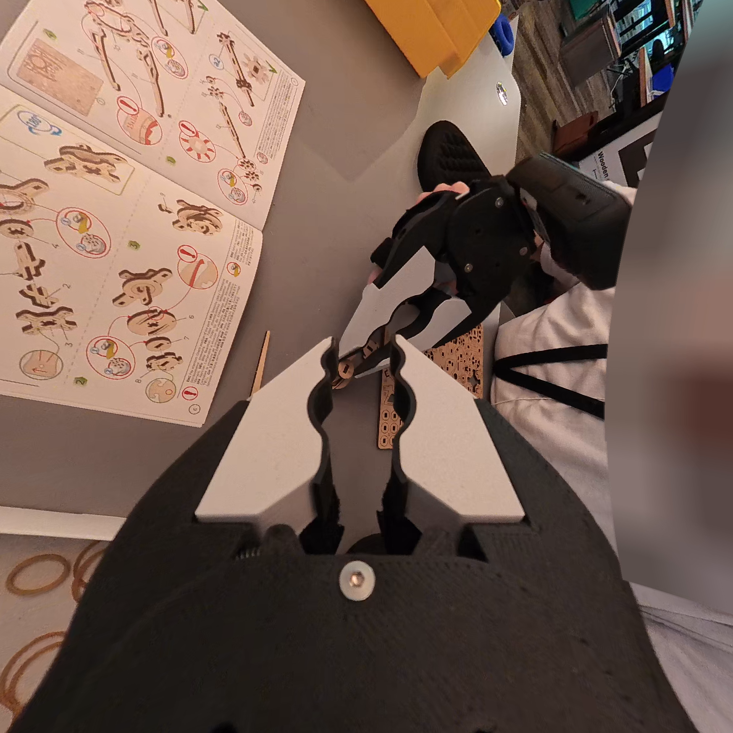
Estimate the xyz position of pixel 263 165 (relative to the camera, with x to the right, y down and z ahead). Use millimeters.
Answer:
(-81, -157, 240)

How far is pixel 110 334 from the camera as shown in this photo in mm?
168

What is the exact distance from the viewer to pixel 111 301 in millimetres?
167

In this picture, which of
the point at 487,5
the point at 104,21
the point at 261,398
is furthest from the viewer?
the point at 487,5

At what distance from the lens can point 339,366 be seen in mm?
238

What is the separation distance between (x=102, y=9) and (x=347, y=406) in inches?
11.77

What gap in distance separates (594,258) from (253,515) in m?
0.165

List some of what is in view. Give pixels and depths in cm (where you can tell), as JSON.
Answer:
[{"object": "assembly", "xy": [343, 369]}, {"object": "yellow bin", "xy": [432, 28], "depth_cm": 33.2}]

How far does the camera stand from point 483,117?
0.481m

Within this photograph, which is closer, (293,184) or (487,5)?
(293,184)

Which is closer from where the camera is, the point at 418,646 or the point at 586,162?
the point at 418,646

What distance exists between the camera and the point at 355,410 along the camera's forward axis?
278 mm

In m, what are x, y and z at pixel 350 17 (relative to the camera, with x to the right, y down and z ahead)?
(-0.017, -0.356, 0.314)

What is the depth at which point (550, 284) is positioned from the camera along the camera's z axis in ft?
6.257

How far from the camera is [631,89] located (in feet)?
8.577

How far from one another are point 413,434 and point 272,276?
19.9cm

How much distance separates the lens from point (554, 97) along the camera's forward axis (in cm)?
289.9

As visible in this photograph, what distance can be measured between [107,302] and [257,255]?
0.092 metres
